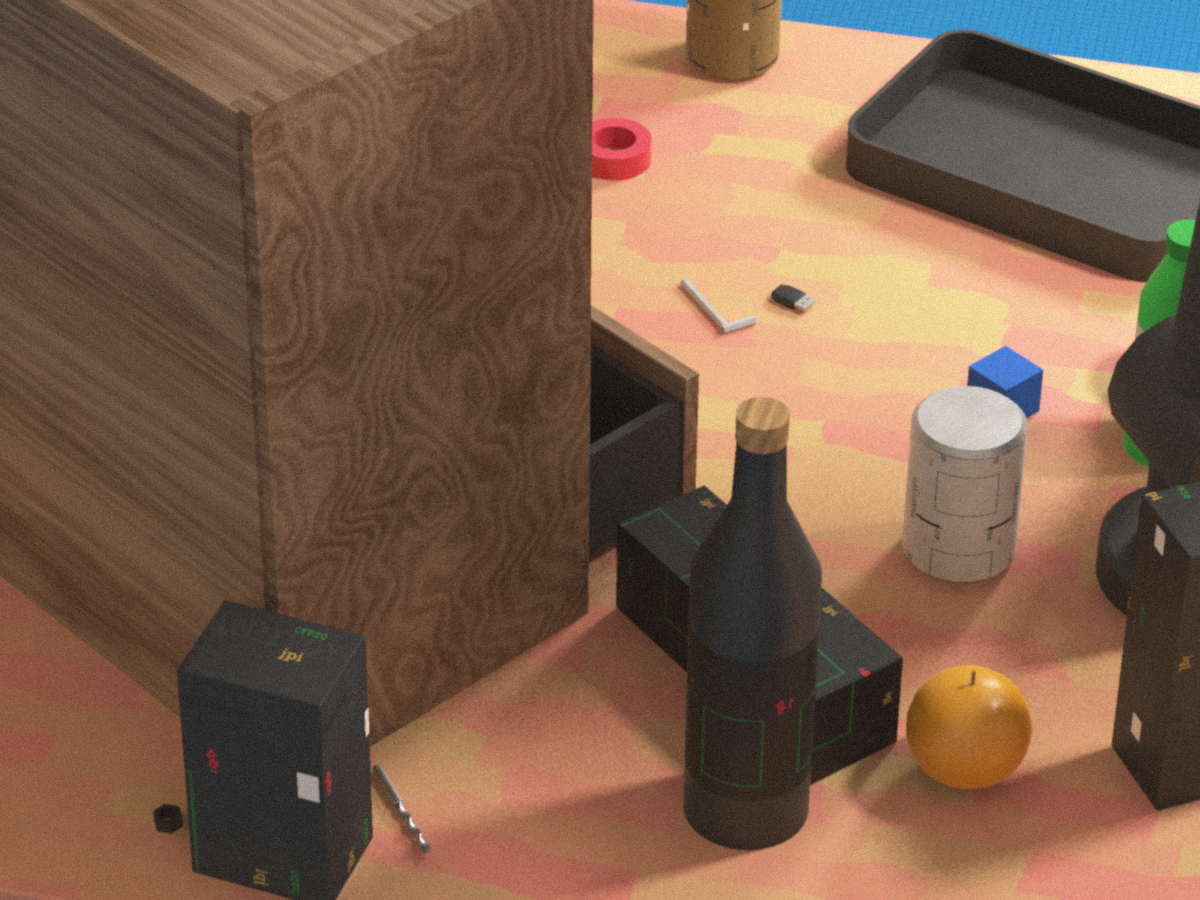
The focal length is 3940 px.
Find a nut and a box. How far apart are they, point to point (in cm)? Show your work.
Nut: pixel (168, 813), depth ~ 236.6 cm
Box: pixel (276, 752), depth ~ 224.3 cm
Offset in the image plane ~ 8.8 cm
Depth offset = 236.6 - 224.3 = 12.3 cm
Total distance = sqrt(offset in the image plane**2 + depth offset**2) = sqrt(8.8**2 + 12.3**2) = 15.1 cm
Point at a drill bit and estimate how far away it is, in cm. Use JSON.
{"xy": [399, 805], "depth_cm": 237.0}
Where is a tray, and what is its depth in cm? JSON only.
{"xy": [1033, 150], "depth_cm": 292.9}
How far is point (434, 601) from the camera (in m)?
2.395
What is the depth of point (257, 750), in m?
2.248
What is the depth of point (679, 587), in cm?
244.0
